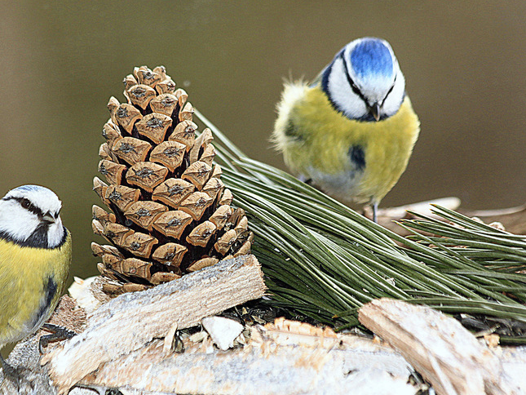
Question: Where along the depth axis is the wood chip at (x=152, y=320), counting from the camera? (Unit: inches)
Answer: about 12.8 inches

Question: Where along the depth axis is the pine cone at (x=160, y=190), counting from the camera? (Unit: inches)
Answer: about 13.0 inches

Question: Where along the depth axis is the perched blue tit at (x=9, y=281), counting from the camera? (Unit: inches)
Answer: about 14.8 inches

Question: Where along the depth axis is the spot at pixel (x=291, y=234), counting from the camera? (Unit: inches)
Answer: about 14.0 inches

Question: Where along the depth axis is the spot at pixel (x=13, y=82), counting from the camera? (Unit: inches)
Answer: about 20.4 inches

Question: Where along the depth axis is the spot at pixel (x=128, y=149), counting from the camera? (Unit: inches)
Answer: about 13.0 inches

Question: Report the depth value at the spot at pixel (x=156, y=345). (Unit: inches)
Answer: about 13.0 inches

